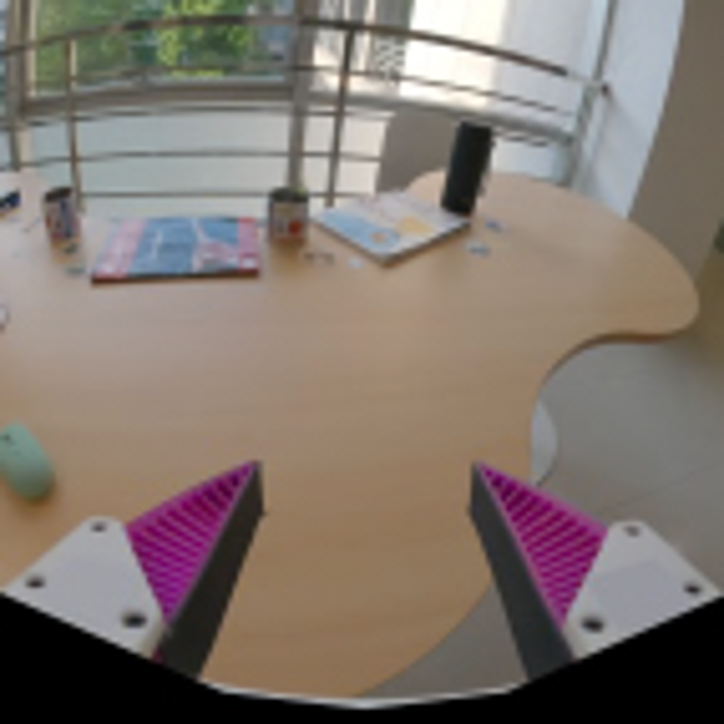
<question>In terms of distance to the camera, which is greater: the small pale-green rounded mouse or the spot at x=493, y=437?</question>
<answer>spot at x=493, y=437</answer>
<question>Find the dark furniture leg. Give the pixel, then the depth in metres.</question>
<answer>Can't see any dark furniture leg</answer>
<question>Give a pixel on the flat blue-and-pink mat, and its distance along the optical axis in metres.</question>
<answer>x=169, y=245, 0.683 m</answer>
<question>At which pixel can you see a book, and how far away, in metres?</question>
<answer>x=392, y=225, 0.833 m</answer>
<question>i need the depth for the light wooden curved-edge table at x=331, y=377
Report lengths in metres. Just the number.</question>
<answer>0.526</answer>
